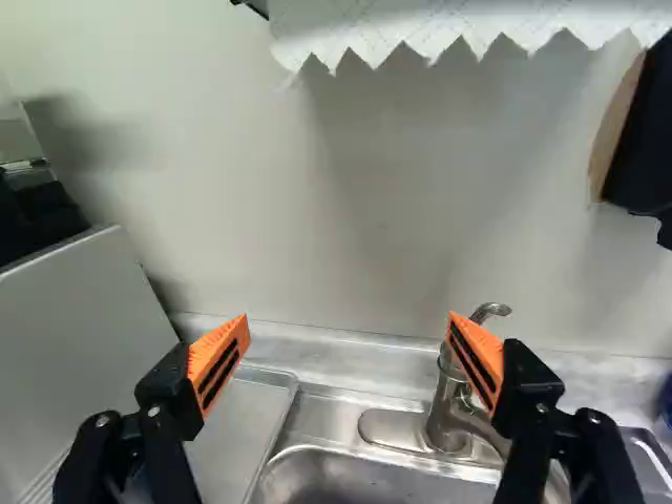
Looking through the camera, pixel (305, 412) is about 43.2 centimeters away.
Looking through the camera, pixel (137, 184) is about 40.7 centimeters away.
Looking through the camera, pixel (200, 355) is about 13.3 centimeters away.
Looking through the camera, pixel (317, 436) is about 39.9 centimeters away.
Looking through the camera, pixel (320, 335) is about 46.3 centimeters away.
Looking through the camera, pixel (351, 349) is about 45.1 centimeters away.
